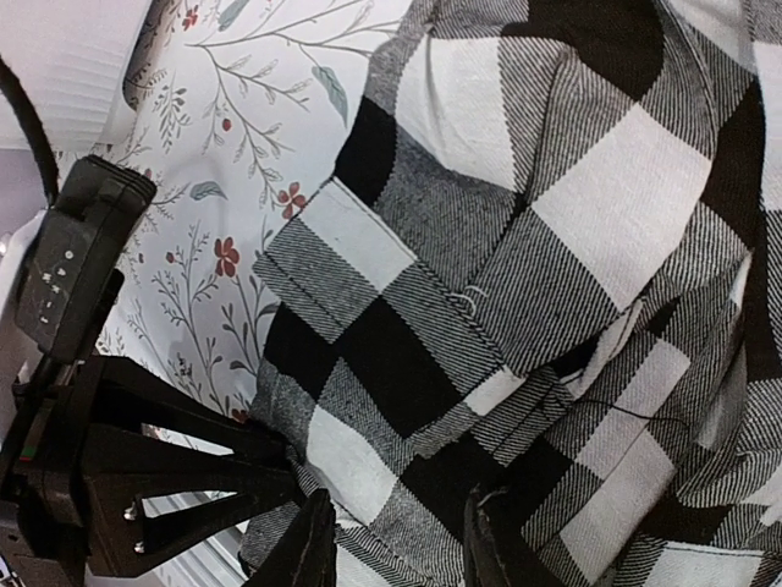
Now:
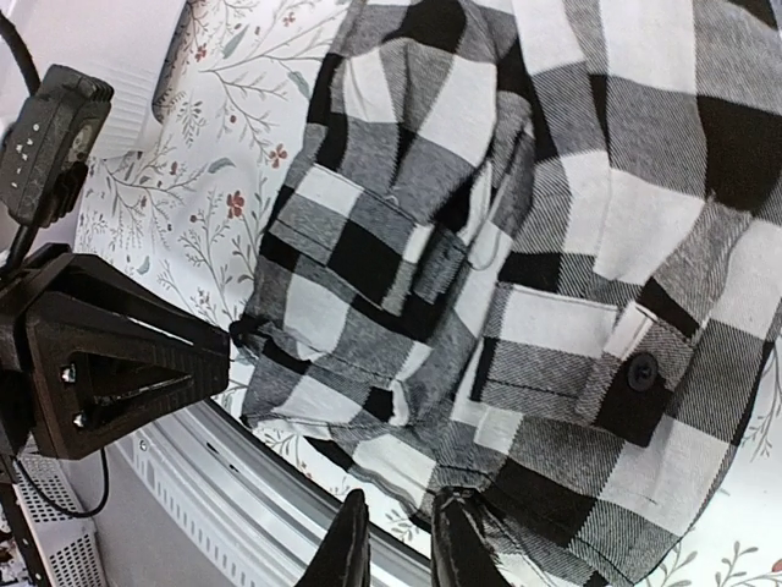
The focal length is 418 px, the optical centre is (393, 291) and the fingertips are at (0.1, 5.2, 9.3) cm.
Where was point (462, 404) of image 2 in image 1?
out of view
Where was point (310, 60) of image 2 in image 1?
[350, 52]
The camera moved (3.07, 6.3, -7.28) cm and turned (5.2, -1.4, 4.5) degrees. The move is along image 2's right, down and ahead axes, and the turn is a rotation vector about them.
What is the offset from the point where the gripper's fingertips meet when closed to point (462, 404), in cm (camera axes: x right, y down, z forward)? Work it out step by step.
Match in image 1: out of view, so can't triangulate
Estimated depth ~ 14.3 cm
Right of the camera = (x - centre x) * depth / focal length = (462 - 393) * 14.3 / 418 = 2.4 cm
Down from the camera = (y - centre y) * depth / focal length = (404 - 291) * 14.3 / 418 = 3.9 cm
From the fingertips = (right, down, depth) - fingertips = (2.4, 3.9, 14.3) - (0.1, 5.2, 9.3) = (2.3, -1.3, 5.0) cm
Between the fingers? no
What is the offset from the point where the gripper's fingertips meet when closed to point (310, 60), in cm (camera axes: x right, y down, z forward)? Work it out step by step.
Match in image 1: (350, 52)
Lens distortion: too large to triangulate
Estimated depth ~ 22.4 cm
Right of the camera ~ -5.0 cm
Down from the camera ~ -14.0 cm
From the fingertips = (right, down, depth) - fingertips = (-5.0, -14.0, 22.4) - (0.1, 5.2, 9.3) = (-5.1, -19.2, 13.1) cm
Between the fingers? no
